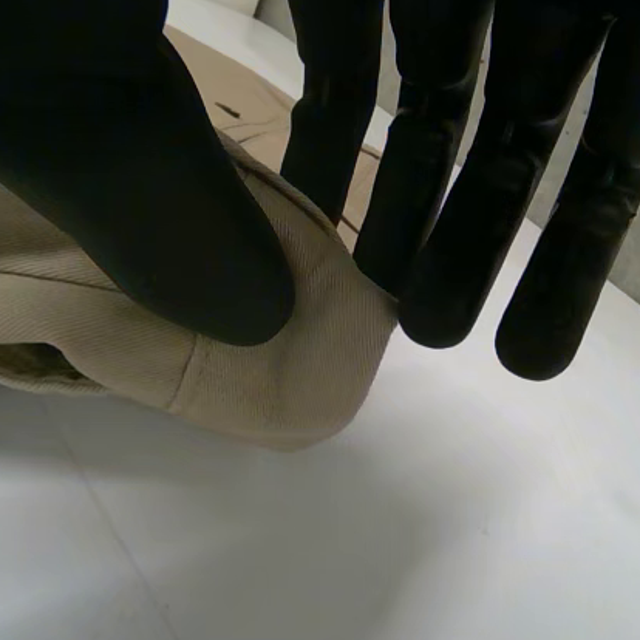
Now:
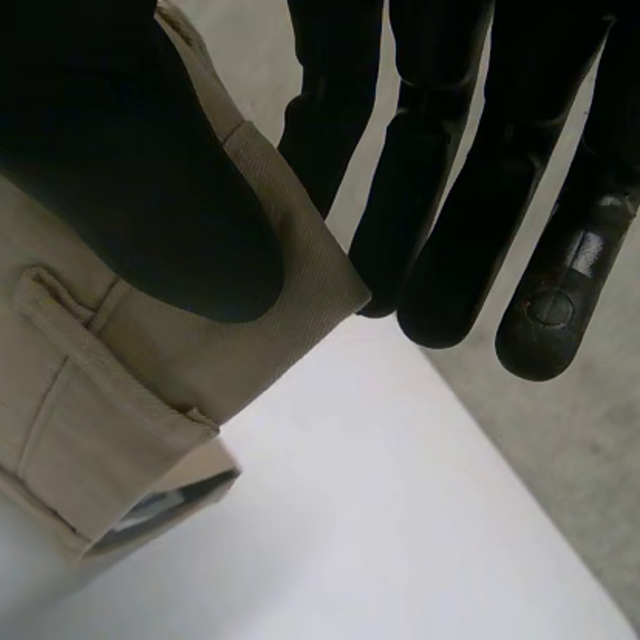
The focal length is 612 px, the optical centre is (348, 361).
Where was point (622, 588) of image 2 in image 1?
out of view
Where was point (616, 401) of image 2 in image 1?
out of view
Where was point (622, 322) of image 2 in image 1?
out of view
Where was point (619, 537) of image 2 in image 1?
out of view
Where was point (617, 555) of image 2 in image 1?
out of view
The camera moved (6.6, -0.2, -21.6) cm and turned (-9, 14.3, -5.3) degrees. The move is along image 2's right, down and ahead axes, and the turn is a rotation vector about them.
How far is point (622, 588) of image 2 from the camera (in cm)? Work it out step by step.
In image 1: out of view, so can't triangulate
Depth: about 76.6 cm
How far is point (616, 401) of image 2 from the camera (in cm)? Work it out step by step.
In image 1: out of view, so can't triangulate
Depth: about 72.5 cm
